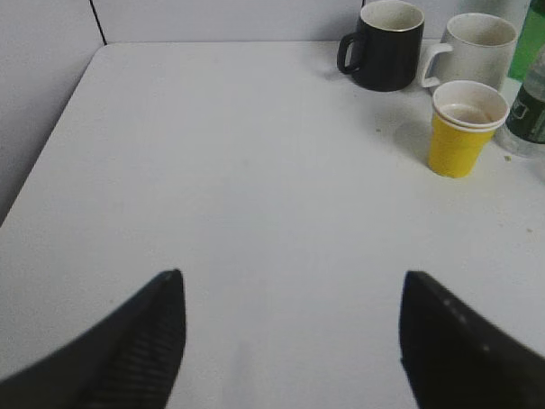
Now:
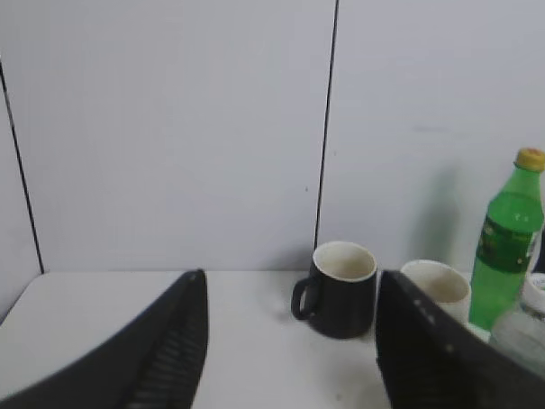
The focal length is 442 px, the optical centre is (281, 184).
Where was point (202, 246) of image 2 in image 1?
[248, 14]
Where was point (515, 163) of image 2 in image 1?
out of view
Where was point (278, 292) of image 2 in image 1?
[323, 57]
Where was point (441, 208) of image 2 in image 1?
out of view
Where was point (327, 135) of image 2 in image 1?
out of view
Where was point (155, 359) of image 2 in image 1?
on the gripper
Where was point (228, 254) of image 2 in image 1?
[273, 23]
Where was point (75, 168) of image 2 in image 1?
out of view
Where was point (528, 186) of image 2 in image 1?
out of view
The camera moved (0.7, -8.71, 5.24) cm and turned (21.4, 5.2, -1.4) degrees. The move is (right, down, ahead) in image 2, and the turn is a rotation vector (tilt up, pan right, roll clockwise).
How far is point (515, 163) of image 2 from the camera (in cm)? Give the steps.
Match in image 1: out of view, so can't triangulate
Estimated depth ~ 53.4 cm
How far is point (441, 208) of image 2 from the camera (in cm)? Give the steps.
Match in image 1: out of view, so can't triangulate
Estimated depth ~ 65.3 cm
